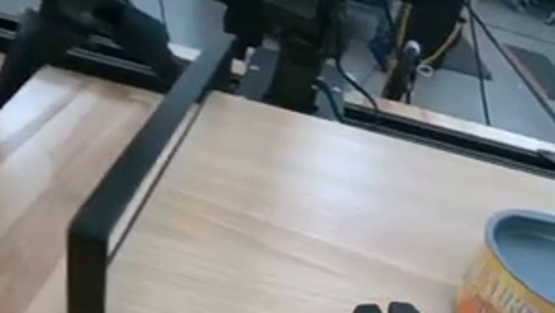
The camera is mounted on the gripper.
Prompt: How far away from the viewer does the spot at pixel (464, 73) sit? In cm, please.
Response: 385

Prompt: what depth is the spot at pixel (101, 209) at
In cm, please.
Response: 17

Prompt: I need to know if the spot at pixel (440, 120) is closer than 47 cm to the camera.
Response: Nope.

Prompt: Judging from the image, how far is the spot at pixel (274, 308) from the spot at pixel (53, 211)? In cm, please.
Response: 33

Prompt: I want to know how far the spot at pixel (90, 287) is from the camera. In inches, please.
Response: 7

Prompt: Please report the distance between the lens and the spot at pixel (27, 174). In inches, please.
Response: 20

